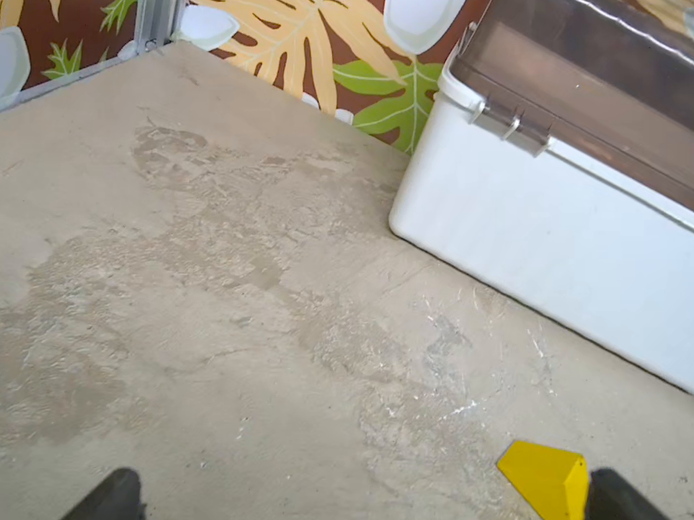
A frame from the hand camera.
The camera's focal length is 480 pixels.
**What depth does the camera see the spot at (343, 75) at? (in cm) Leave out the unit.**
56.8

**Estimate how far from the lens the spot at (324, 251) is. (in cm) Leave out the unit.**
37.1

**How much distance separates the camera from the spot at (212, 78)? (in cm) Leave out the unit.**
50.0

**Estimate the camera's range to the spot at (138, 485). (in cm) Leave out the unit.**
9.8

**What's the camera's distance to the spot at (437, 461)? (in cm) Leave out the unit.**
27.9

**How far is the spot at (22, 518) from where the picture was taken? (in cm) Leave out the unit.**
19.3

**Report the depth value at the spot at (171, 246). (in cm) Leave out the unit.**
31.5

